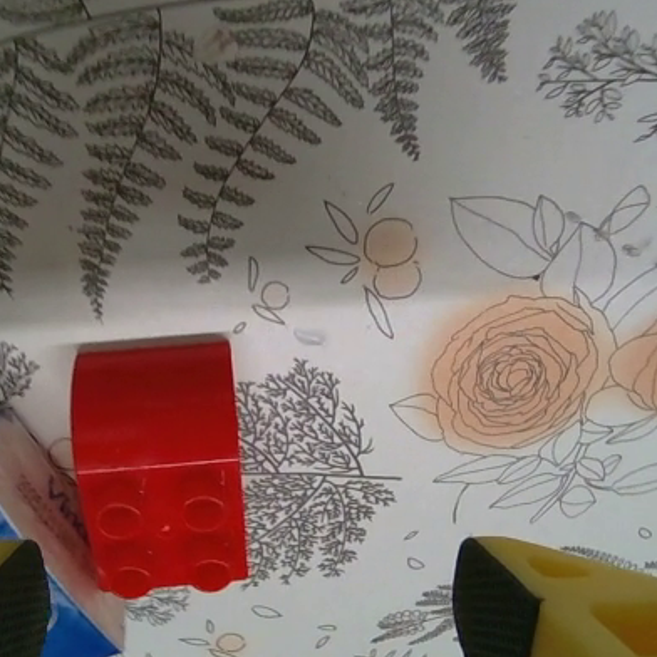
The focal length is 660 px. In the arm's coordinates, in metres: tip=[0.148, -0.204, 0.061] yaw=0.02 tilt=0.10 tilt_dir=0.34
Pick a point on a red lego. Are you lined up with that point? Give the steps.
Red lego: pixel (160, 463)
Going straight down, the gripper lands at: (231, 440)
Gap right in the image ≈ -0.013 m
Gap up in the image ≈ -0.004 m
Image right, in the arm's axes = (cos(yaw), sin(yaw)) = (cos(0.02), sin(0.02)) = (1.000, 0.020)
Image up, in the arm's axes = (-sin(yaw), cos(yaw)) = (-0.020, 1.000)
Move = gap right · image right + gap up · image up = -0.013 · (1.000, 0.020) + (-0.004) · (-0.020, 1.000) = (-0.013, -0.004) m
Target = tip + move = (0.148, -0.204) + (-0.013, -0.004) = (0.135, -0.208) m
Length of the move = √((-0.013)² + (-0.004)²) = 0.014 m
Lined up (within 0.02 m)? 0.014 < 0.02, so yes
